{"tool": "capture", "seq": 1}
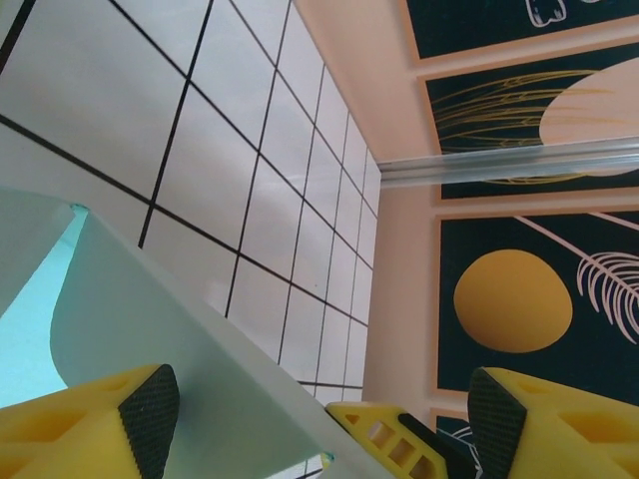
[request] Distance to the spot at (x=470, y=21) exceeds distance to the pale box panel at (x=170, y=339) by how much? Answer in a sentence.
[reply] The spot at (x=470, y=21) sits 14.1 in further back.
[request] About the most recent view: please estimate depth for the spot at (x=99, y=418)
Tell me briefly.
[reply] Approximately 2.6 in.
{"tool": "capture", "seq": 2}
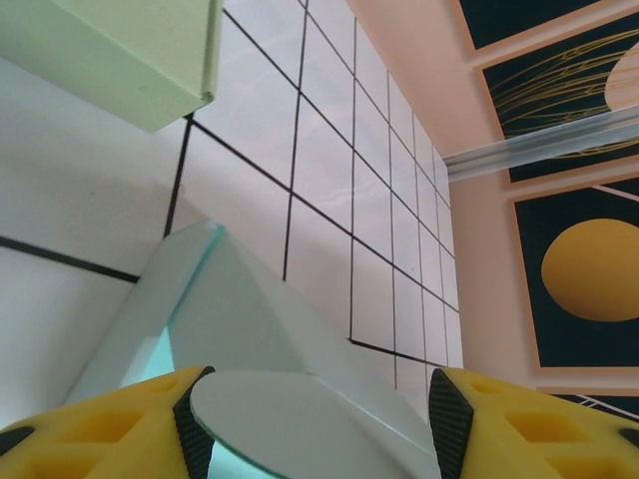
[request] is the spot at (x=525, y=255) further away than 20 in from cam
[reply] yes
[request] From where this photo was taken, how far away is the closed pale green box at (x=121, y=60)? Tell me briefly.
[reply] About 6.2 in from the camera.
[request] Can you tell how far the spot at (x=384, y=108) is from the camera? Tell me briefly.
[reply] About 20.9 in from the camera.
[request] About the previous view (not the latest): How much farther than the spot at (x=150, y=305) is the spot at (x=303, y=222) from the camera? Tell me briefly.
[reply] 12.6 in behind.
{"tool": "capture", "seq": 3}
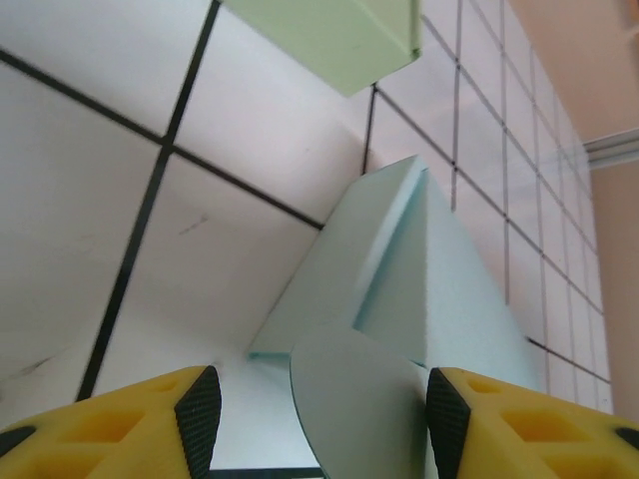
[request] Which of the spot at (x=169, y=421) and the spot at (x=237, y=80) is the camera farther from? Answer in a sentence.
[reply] I think the spot at (x=237, y=80).
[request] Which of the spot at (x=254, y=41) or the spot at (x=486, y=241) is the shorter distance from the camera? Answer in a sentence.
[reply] The spot at (x=254, y=41) is in front.
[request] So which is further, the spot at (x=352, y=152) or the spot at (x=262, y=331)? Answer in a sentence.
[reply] The spot at (x=352, y=152), it's more distant.
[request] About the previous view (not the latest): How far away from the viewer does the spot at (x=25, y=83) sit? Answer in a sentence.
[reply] The spot at (x=25, y=83) sits about 6.2 in away.
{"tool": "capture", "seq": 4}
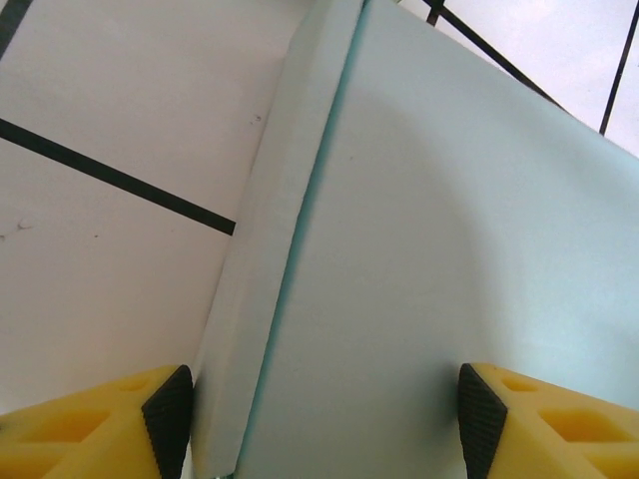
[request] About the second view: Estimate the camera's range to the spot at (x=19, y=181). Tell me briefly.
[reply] Roughly 5.9 in.
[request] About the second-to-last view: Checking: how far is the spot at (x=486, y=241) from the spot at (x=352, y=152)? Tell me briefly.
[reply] approx 6.6 in
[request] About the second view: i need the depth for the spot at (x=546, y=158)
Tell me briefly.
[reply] About 29.6 in from the camera.
